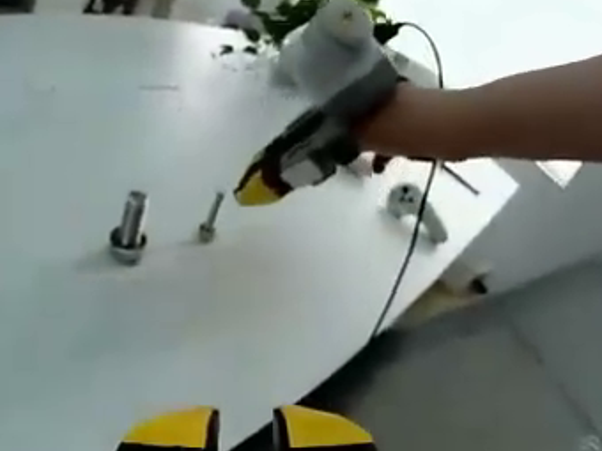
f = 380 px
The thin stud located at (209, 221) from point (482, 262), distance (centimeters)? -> Around 249.4 centimetres, point to point.
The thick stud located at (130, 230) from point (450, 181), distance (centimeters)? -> Around 94.0 centimetres, point to point.
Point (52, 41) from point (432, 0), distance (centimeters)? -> Around 268.5 centimetres, point to point.
